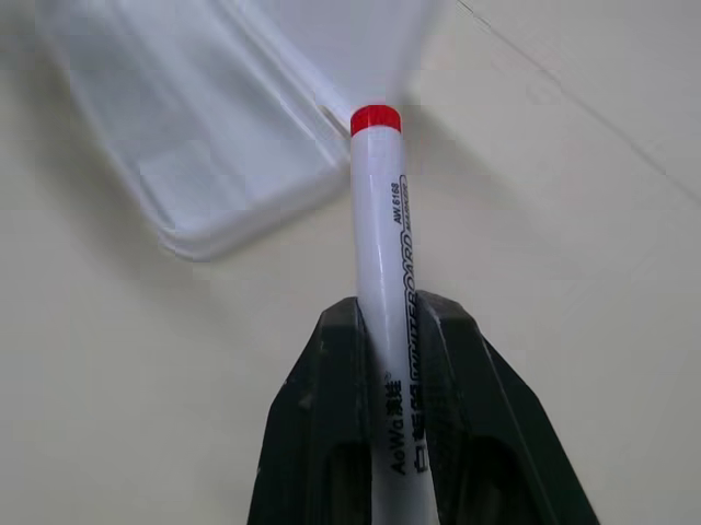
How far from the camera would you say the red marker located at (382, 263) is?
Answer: 9 centimetres
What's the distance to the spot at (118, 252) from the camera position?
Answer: 19 centimetres
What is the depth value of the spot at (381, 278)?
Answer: 9 centimetres
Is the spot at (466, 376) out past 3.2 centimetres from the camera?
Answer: yep
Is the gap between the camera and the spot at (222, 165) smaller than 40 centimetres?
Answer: yep
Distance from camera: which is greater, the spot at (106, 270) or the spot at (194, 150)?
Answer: the spot at (194, 150)
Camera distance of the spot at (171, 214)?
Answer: 20 centimetres
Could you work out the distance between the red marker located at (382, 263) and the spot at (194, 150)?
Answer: 17 centimetres
